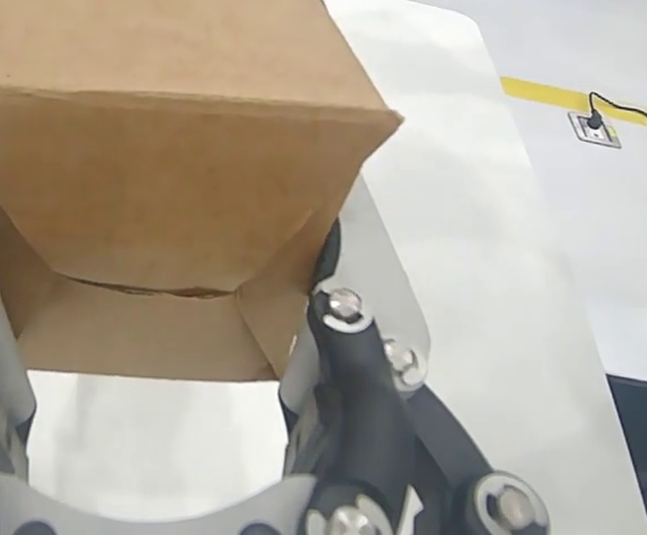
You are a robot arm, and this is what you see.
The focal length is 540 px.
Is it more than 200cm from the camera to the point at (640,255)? no
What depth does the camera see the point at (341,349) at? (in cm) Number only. 9.1
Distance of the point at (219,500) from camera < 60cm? yes
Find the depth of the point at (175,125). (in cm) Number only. 8.0
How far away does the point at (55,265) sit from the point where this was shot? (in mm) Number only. 98
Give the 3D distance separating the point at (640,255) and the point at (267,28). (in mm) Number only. 1573
